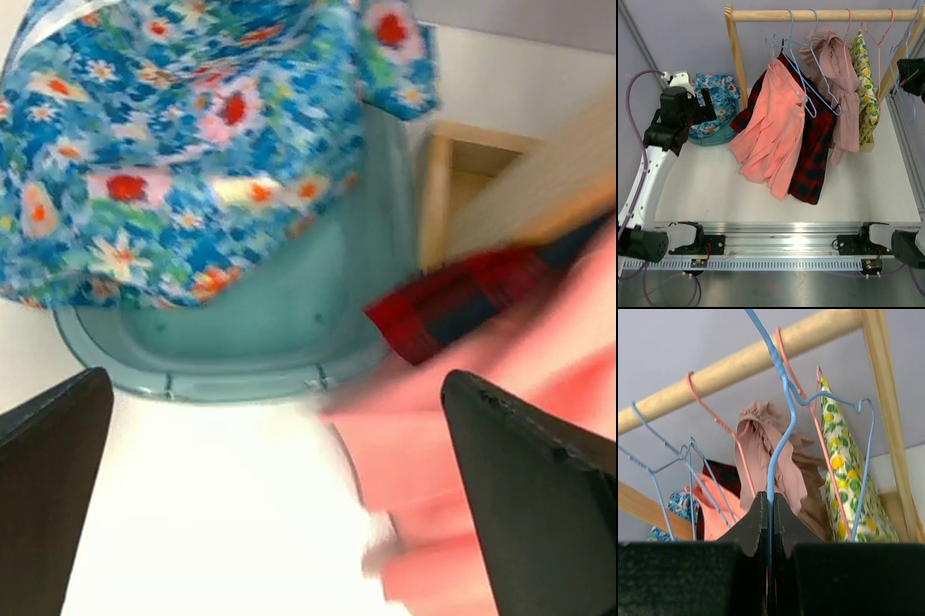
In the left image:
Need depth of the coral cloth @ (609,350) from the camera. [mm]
328 millimeters

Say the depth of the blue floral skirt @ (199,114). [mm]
397 millimeters

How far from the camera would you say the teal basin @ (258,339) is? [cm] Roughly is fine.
44 centimeters

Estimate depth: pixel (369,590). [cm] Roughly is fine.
42 centimeters

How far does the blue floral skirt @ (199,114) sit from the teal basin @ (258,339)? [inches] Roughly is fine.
7 inches

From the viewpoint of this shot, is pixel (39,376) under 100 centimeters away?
yes

